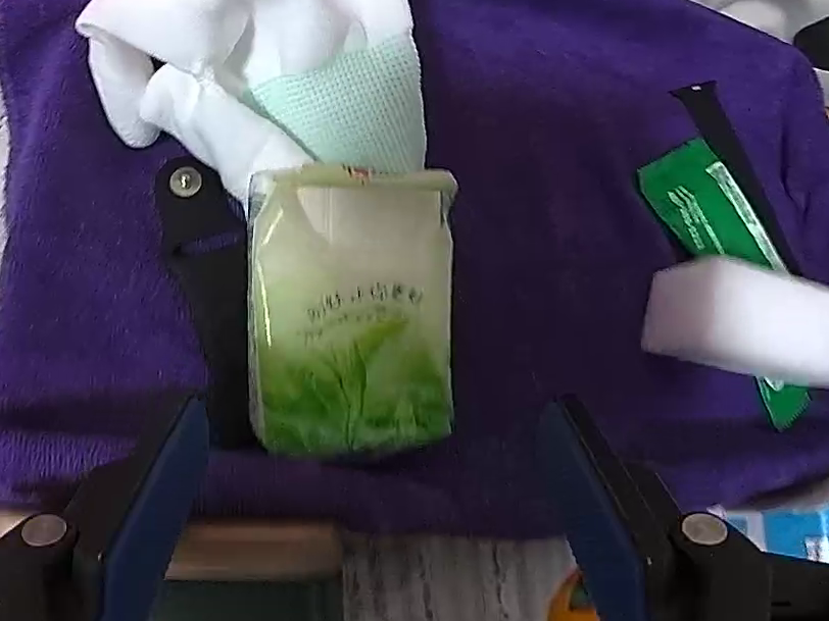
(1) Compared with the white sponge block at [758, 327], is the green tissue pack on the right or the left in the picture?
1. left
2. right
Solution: 1. left
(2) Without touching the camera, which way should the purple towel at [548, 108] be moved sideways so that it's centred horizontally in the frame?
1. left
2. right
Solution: 1. left
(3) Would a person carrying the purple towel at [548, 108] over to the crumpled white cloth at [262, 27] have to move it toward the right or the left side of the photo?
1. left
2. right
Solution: 1. left
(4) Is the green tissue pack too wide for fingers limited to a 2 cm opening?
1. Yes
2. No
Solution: 1. Yes
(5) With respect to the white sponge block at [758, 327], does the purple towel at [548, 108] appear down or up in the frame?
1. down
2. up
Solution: 2. up
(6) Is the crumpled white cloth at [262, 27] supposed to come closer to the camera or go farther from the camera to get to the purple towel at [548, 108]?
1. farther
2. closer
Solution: 1. farther
